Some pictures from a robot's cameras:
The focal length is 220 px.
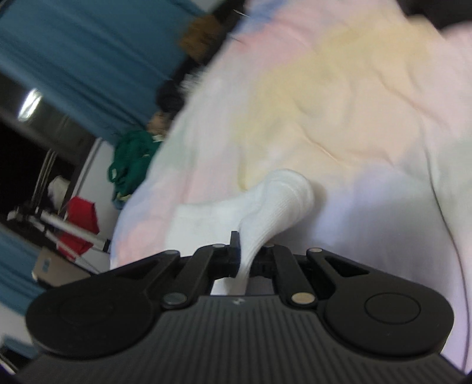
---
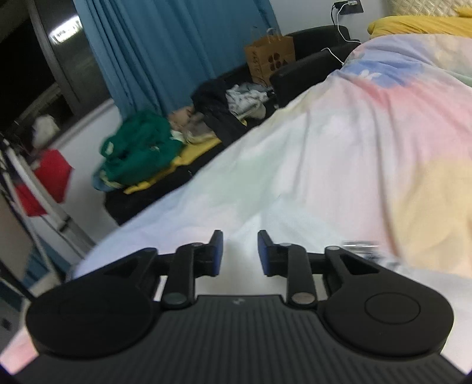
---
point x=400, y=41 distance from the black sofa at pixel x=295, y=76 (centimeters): 43.2
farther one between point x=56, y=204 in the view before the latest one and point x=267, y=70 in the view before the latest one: point x=56, y=204 in the view before the latest one
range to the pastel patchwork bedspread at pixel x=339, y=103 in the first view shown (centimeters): 23.1
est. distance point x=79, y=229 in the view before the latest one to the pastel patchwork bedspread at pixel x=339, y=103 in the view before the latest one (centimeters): 125.8
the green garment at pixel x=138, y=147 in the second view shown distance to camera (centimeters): 91.3
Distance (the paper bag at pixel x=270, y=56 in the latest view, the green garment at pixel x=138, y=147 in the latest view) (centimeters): 92.3
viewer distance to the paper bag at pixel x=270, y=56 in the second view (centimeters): 116.7
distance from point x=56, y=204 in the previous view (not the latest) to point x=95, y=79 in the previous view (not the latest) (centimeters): 135.5
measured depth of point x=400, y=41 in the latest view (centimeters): 43.7
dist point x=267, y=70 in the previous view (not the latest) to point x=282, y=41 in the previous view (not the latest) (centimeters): 9.4
